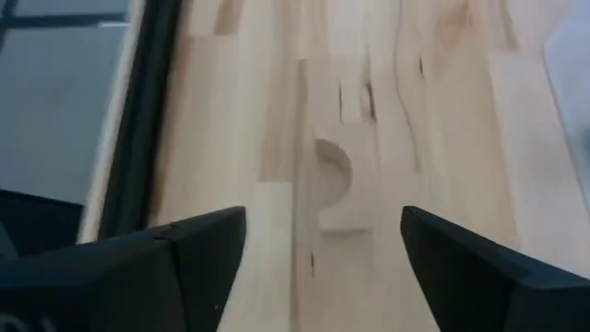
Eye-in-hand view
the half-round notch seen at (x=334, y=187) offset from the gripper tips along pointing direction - 78 millimetres.
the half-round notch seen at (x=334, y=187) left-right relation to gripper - Right.
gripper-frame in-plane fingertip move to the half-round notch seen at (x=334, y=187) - 13 millimetres to the right; 21 millimetres down.
